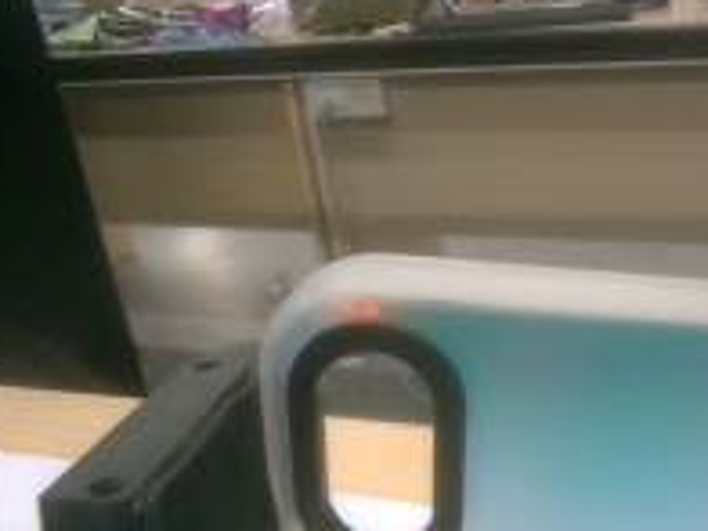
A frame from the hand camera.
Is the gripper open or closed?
Can't tell from this view
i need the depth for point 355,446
50.2 centimetres
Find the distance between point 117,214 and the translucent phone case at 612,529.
213.2 centimetres
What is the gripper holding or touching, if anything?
Apparently a teal case with a pale rim
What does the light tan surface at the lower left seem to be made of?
It seems to be made of wood or a wood-look laminate.
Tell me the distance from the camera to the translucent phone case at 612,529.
7.7 centimetres
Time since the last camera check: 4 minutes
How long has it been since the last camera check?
4 minutes
